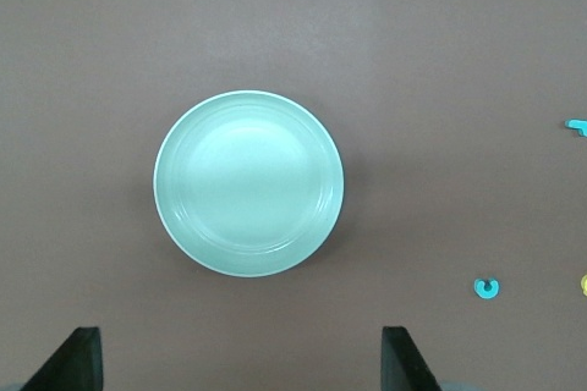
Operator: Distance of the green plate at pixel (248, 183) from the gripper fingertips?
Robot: 0.35 metres
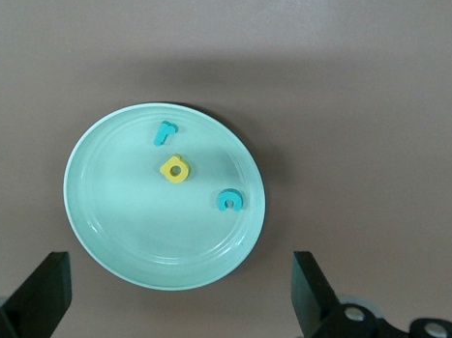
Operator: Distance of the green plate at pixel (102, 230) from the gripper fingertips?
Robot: 0.26 metres
